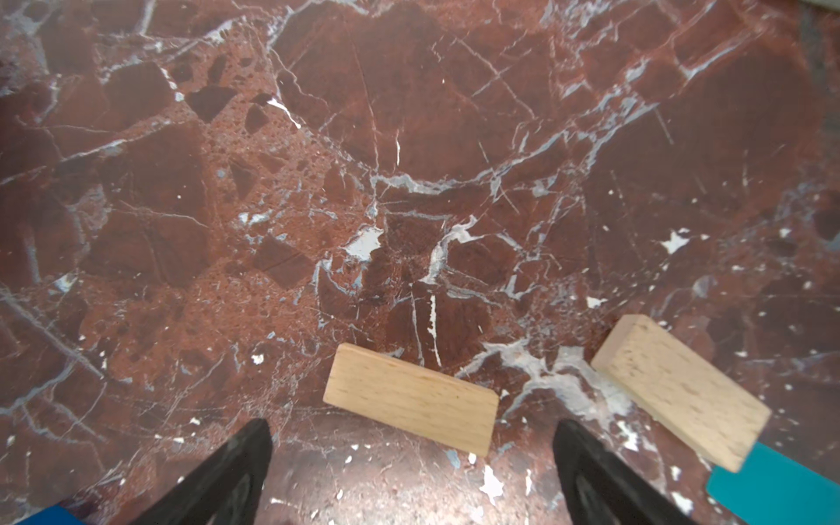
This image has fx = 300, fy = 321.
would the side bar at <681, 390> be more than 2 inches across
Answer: no
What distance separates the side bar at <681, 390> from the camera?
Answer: I'd estimate 12.4 centimetres.
